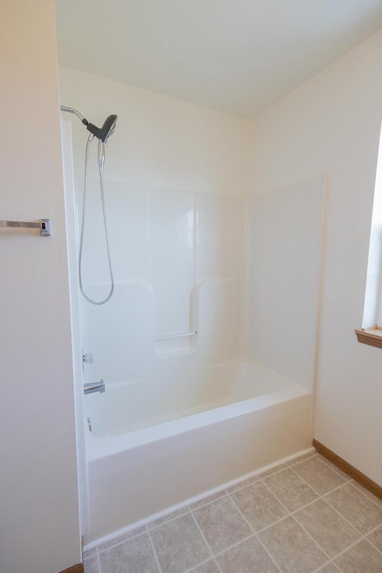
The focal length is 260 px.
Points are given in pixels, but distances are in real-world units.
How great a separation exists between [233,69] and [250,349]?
200 centimetres

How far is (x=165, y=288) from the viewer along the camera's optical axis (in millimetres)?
1968

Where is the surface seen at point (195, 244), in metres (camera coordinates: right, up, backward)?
(0.04, 0.34, -2.04)

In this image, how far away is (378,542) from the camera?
3.85ft

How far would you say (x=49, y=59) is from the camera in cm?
80

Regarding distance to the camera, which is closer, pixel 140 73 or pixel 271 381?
pixel 140 73

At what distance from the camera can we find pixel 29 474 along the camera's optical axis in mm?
916

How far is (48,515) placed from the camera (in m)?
0.96

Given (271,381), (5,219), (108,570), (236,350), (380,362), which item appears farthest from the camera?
(236,350)

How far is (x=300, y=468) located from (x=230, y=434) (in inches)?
23.3

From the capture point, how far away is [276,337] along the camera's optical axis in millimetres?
1976

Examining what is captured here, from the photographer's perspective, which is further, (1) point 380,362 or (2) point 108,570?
(1) point 380,362

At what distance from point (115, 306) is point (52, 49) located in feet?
4.27

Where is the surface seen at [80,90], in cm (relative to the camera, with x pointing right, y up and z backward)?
(-68, 121, -160)

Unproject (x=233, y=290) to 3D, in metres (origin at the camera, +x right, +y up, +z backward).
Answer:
(0.37, -0.04, -2.23)

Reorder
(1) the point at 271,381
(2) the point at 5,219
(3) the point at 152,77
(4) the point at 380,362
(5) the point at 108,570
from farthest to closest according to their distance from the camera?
(1) the point at 271,381 > (3) the point at 152,77 > (4) the point at 380,362 > (5) the point at 108,570 > (2) the point at 5,219

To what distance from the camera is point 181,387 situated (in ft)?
6.73

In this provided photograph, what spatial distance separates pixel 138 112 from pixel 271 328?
71.9 inches

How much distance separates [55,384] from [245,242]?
1788 mm

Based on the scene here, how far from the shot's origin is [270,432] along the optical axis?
5.11 feet

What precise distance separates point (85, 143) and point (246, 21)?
3.53 ft

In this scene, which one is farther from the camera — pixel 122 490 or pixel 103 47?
pixel 103 47

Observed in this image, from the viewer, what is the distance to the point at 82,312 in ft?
5.49
